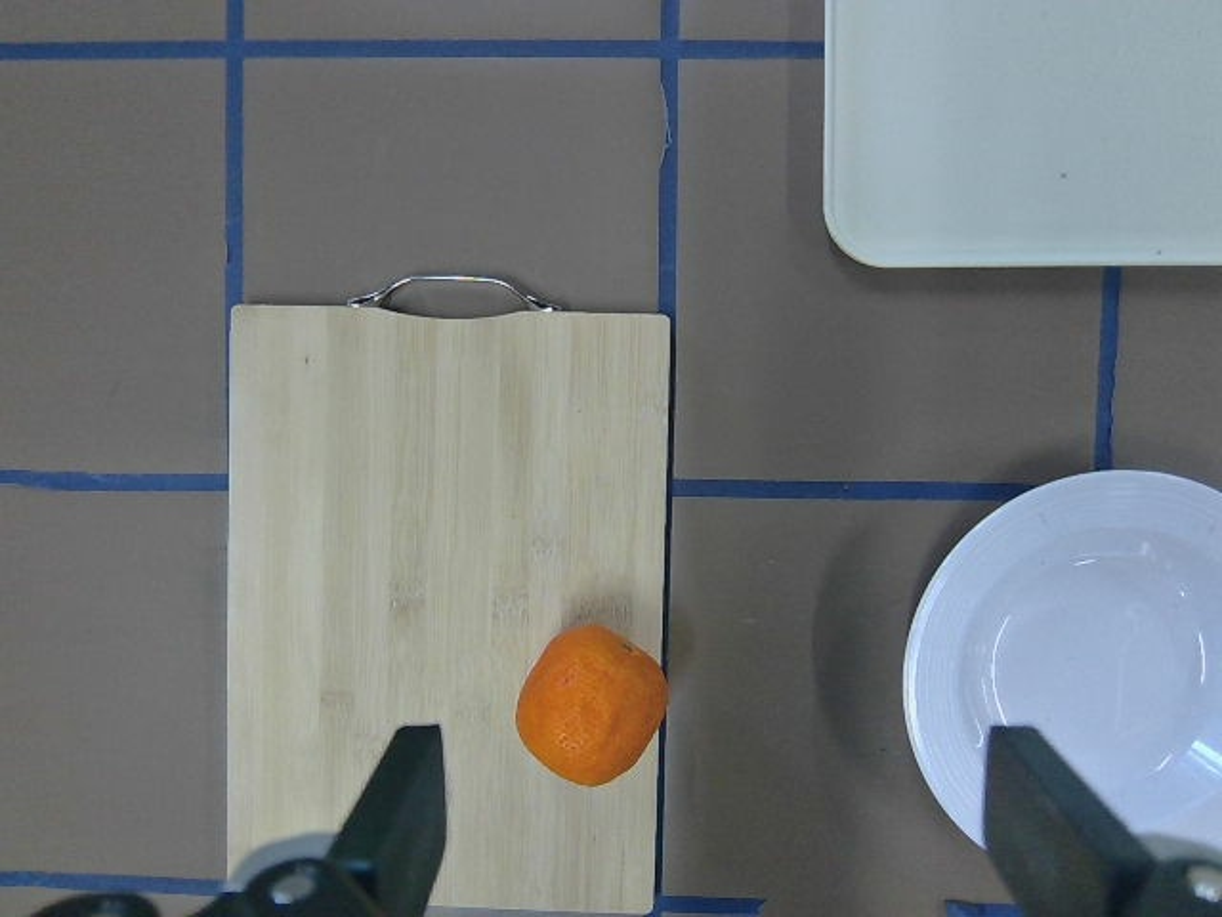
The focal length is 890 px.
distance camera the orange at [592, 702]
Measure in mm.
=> 426
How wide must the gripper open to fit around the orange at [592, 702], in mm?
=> 68
